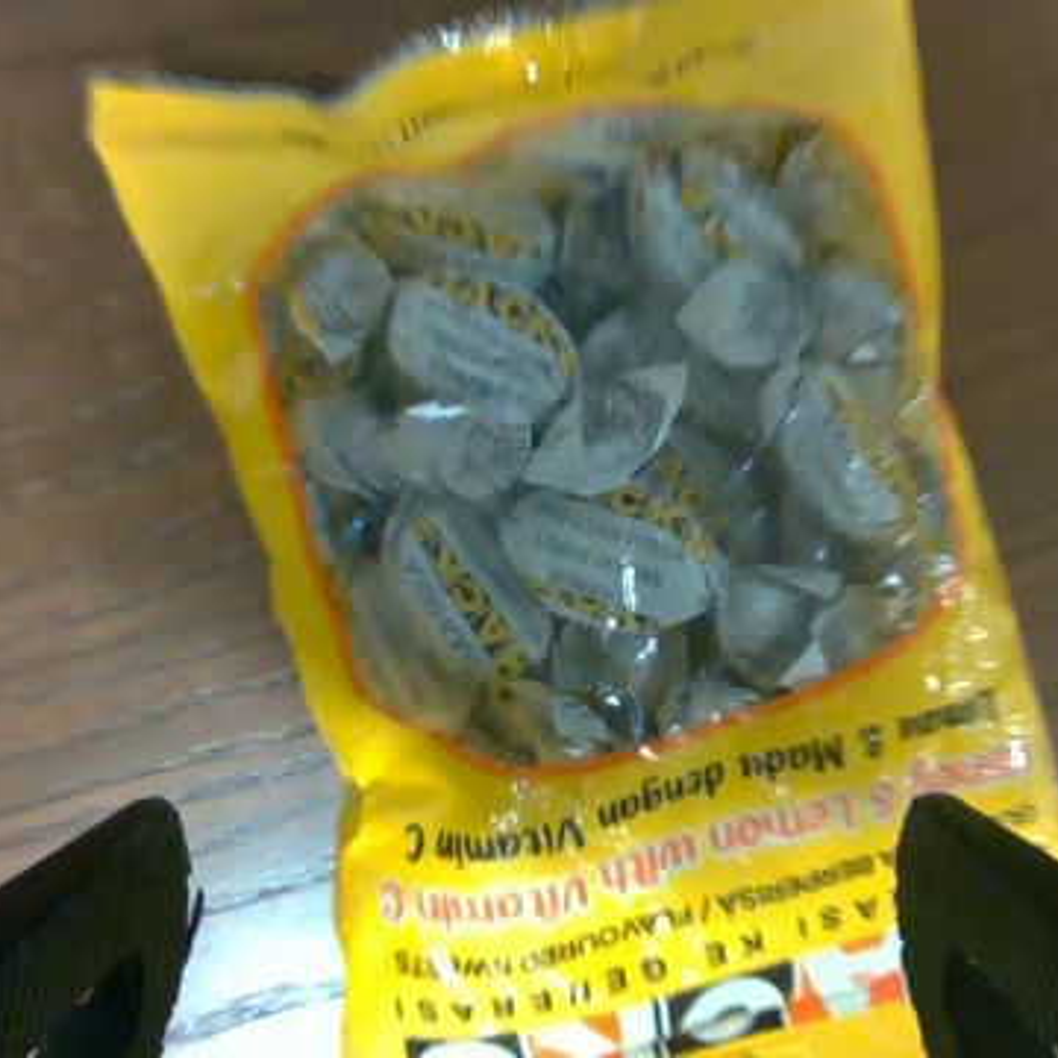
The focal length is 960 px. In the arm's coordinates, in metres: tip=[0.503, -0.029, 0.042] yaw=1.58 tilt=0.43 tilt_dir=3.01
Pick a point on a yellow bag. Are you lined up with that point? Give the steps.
Yellow bag: at (662, 650)
Going straight down, the gripper lands at: (519, 804)
Error right in the image ≈ 0.018 m
Error up in the image ≈ 0.019 m
Image right, in the arm's axes = (cos(yaw), sin(yaw)) = (cos(1.58), sin(1.58)) = (-0.009, 1.000)
Image up, in the arm's axes = (-sin(yaw), cos(yaw)) = (-1.000, -0.009)
Move = error right × image right + error up × image up = 0.018 × (-0.009, 1.000) + 0.019 × (-1.000, -0.009) = (-0.019, 0.018) m
New position = tip + move = (0.503, -0.029) + (-0.019, 0.018) = (0.484, -0.011) m
Distance to move = √((-0.019)² + 0.018²) = 0.026 m
Lined up (within 0.02 m)? 0.026 ≥ 0.02, so no
